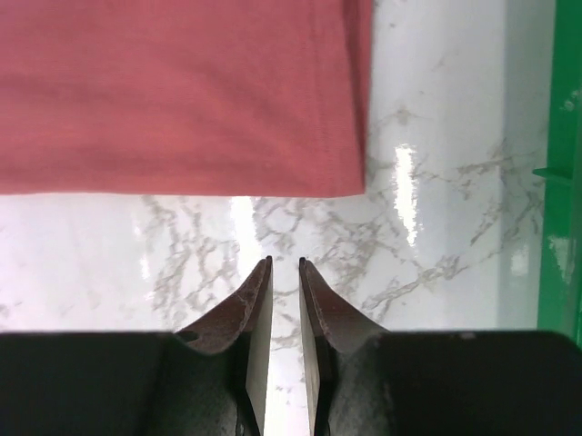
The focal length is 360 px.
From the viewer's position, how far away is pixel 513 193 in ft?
0.568

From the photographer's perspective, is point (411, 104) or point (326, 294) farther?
point (411, 104)

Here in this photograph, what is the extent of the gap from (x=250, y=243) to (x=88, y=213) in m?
0.109

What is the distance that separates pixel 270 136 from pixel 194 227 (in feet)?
0.241

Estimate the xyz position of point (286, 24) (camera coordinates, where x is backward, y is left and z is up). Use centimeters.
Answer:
(-16.9, 0.1, 9.4)

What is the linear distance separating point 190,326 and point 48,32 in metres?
0.204

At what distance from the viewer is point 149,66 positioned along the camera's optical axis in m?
0.190

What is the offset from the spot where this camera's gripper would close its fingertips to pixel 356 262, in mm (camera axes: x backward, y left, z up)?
(-50, -40, -3)

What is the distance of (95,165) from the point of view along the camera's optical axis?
0.212 metres

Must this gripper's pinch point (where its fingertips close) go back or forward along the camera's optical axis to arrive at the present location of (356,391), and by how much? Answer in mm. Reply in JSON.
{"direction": "back", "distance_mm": 106}

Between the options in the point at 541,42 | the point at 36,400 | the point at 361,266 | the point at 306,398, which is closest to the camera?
the point at 36,400

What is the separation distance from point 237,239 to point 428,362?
183 millimetres

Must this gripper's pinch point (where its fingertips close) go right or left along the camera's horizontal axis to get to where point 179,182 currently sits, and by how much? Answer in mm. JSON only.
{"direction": "left", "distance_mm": 61}

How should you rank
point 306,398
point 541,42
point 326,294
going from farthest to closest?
1. point 306,398
2. point 541,42
3. point 326,294

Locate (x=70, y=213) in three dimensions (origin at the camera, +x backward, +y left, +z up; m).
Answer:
(-0.229, 0.142, 0.003)

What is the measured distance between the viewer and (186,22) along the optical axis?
17.9 cm

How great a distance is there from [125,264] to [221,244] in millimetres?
70

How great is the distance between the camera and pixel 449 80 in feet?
0.541

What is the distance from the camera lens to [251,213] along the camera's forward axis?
0.203 m

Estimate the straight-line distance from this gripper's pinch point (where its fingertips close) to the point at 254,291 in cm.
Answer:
4.3

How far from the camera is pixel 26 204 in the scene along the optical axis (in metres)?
0.234

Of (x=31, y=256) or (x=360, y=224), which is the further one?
(x=31, y=256)

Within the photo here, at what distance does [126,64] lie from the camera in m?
0.192

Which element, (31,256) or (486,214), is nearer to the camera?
(486,214)

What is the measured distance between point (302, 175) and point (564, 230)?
12.0cm

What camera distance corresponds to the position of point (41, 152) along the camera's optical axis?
0.710ft

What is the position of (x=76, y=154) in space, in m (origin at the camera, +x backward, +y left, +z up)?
(-0.212, 0.128, 0.039)
